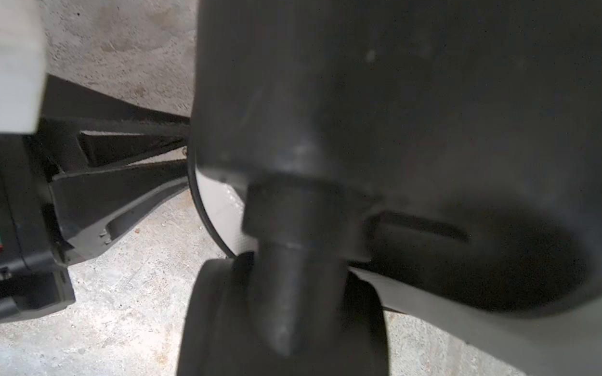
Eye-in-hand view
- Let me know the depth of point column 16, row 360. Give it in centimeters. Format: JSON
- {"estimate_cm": 20.5}
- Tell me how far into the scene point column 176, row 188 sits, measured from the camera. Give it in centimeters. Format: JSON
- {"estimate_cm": 15.6}
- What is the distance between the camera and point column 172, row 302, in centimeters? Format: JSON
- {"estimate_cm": 23.5}
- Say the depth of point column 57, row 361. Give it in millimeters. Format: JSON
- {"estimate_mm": 212}
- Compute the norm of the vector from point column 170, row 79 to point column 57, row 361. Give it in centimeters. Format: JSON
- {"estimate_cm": 21.6}
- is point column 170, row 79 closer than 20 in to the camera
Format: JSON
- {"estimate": true}
